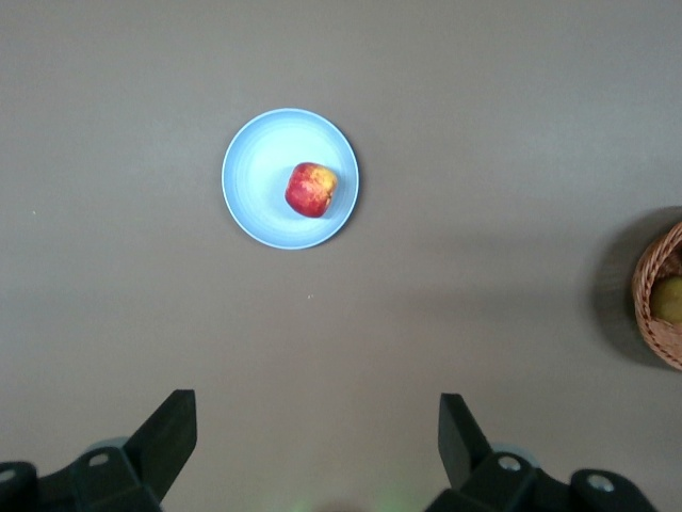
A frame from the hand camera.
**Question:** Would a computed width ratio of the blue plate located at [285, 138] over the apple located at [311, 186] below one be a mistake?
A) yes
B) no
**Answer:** A

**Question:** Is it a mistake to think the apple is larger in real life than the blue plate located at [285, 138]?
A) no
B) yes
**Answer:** B

